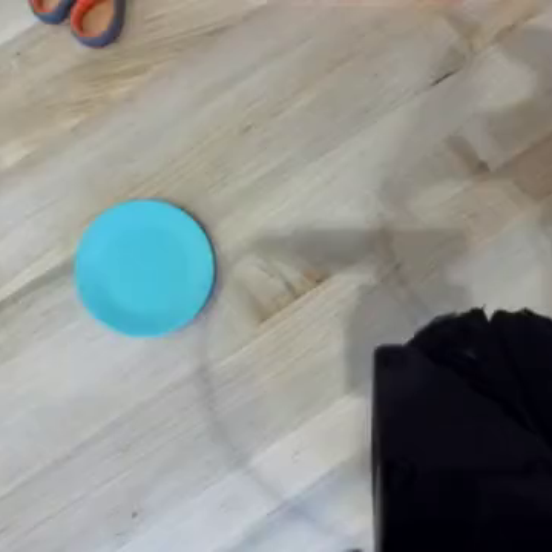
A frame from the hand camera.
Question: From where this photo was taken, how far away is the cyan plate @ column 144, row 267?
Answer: 0.470 meters

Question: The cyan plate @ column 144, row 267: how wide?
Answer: 0.119 meters

